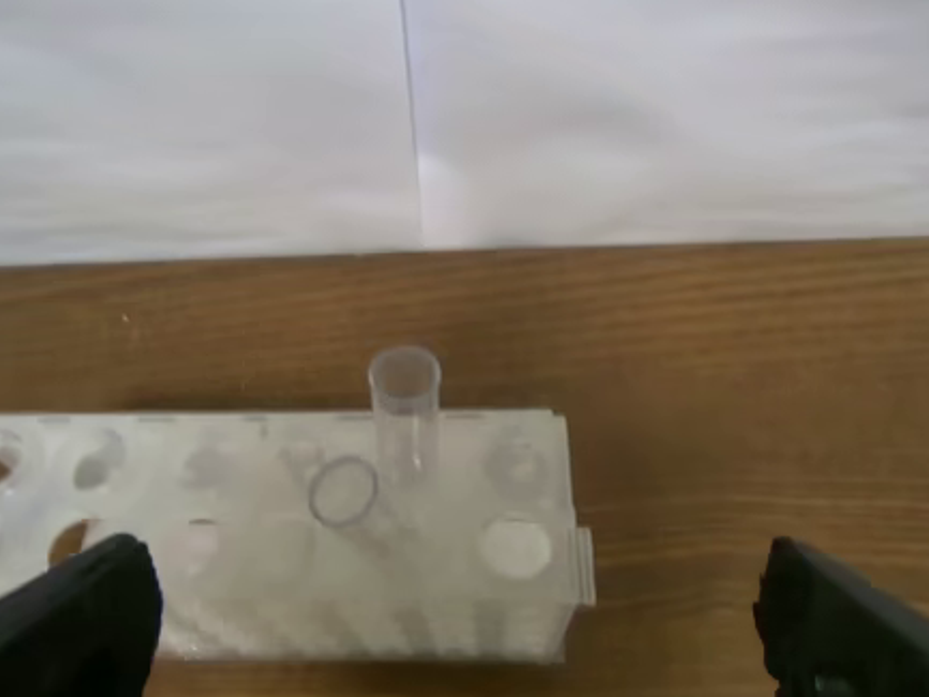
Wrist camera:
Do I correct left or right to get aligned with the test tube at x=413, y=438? left
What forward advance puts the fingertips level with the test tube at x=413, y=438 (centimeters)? 8.4
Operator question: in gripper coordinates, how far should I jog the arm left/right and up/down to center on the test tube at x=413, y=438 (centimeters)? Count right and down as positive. (-1.3, 3.4)
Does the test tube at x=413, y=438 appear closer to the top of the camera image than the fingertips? yes
